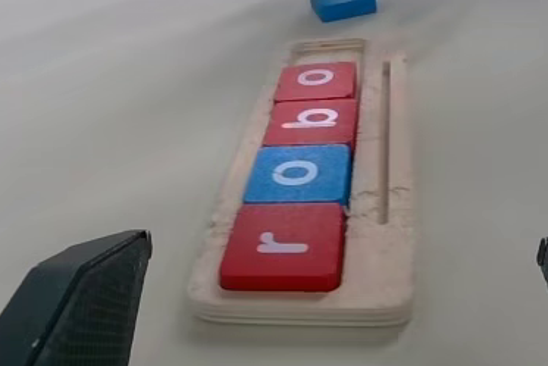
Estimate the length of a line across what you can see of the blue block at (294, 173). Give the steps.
Actual size ~ 3.1 cm
Edge pixels: (252, 173), (350, 175)
Apparent size = sqrt((350 - 252)**2 + (175 - 173)**2) = 98 px
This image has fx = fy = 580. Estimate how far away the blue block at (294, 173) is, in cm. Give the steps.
Depth = focal length * actual size / apparent size = 580 * 3.1 / 98 = 18.3 cm
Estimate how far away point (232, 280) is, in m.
0.148
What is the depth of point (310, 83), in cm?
23.1
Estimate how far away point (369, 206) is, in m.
0.167
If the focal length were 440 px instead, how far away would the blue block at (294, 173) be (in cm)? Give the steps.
Depth = focal length * actual size / apparent size = 440 * 3.1 / 98 = 13.9 cm
